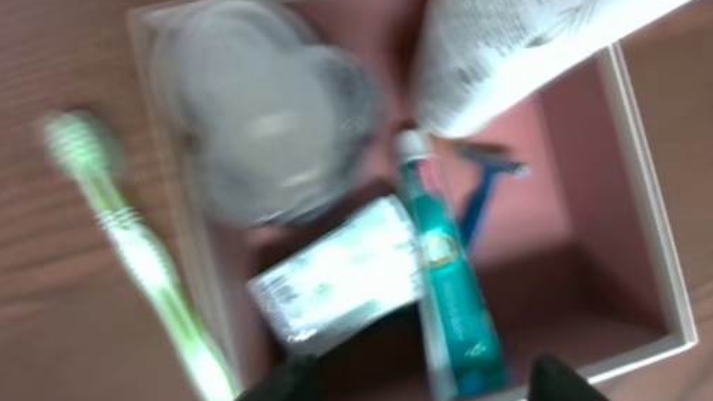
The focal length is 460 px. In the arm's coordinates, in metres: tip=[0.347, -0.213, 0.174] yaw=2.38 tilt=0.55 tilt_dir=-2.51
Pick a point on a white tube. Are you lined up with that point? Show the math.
White tube: at (550, 29)
Going straight down, the gripper lands at: (377, 301)
Error right in the image ~ 0.038 m
Error up in the image ~ 0.085 m
Image right, in the arm's axes = (cos(yaw), sin(yaw)) = (cos(2.38), sin(2.38)) = (-0.724, 0.690)
Image up, in the arm's axes = (-sin(yaw), cos(yaw)) = (-0.690, -0.724)
Move = error right * image right + error up * image up = 0.038 * (-0.724, 0.690) + 0.085 * (-0.690, -0.724) = (-0.086, -0.035) m
Target = tip + move = (0.347, -0.213) + (-0.086, -0.035) = (0.261, -0.248) m
Distance to move = sqrt((-0.086)**2 + (-0.035)**2) = 0.093 m
Lined up (within 0.02 m)? 0.093 >= 0.02, so no
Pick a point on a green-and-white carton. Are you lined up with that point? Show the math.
Green-and-white carton: at (340, 287)
Going straight down, the gripper lands at: (377, 301)
Error right in the image ~ -0.020 m
Error up in the image ~ 0.007 m
Image right, in the arm's axes = (cos(yaw), sin(yaw)) = (cos(2.38), sin(2.38)) = (-0.724, 0.690)
Image up, in the arm's axes = (-sin(yaw), cos(yaw)) = (-0.690, -0.724)
Move = error right * image right + error up * image up = -0.020 * (-0.724, 0.690) + 0.007 * (-0.690, -0.724) = (0.010, -0.019) m
Target = tip + move = (0.347, -0.213) + (0.010, -0.019) = (0.357, -0.232) m
Distance to move = sqrt(0.010**2 + (-0.019)**2) = 0.021 m
Lined up (within 0.02 m)? 0.021 >= 0.02, so no
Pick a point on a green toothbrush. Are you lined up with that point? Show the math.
Green toothbrush: at (145, 265)
Going straight down, the gripper lands at: (377, 301)
Error right in the image ~ -0.129 m
Error up in the image ~ 0.018 m
Image right, in the arm's axes = (cos(yaw), sin(yaw)) = (cos(2.38), sin(2.38)) = (-0.724, 0.690)
Image up, in the arm's axes = (-sin(yaw), cos(yaw)) = (-0.690, -0.724)
Move = error right * image right + error up * image up = -0.129 * (-0.724, 0.690) + 0.018 * (-0.690, -0.724) = (0.081, -0.102) m
Target = tip + move = (0.347, -0.213) + (0.081, -0.102) = (0.428, -0.315) m
Distance to move = sqrt(0.081**2 + (-0.102)**2) = 0.130 m
Lined up (within 0.02 m)? 0.130 >= 0.02, so no
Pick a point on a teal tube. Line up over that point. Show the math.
Teal tube: at (449, 285)
Going straight down, the gripper lands at: (377, 301)
Error right in the image ~ 0.034 m
Error up in the image ~ 0.011 m
Image right, in the arm's axes = (cos(yaw), sin(yaw)) = (cos(2.38), sin(2.38)) = (-0.724, 0.690)
Image up, in the arm's axes = (-sin(yaw), cos(yaw)) = (-0.690, -0.724)
Move = error right * image right + error up * image up = 0.034 * (-0.724, 0.690) + 0.011 * (-0.690, -0.724) = (-0.032, 0.015) m
Target = tip + move = (0.347, -0.213) + (-0.032, 0.015) = (0.315, -0.198) m
Distance to move = sqrt((-0.032)**2 + 0.015**2) = 0.035 m
Already lined up (within 0.02 m)? 0.035 >= 0.02, so no
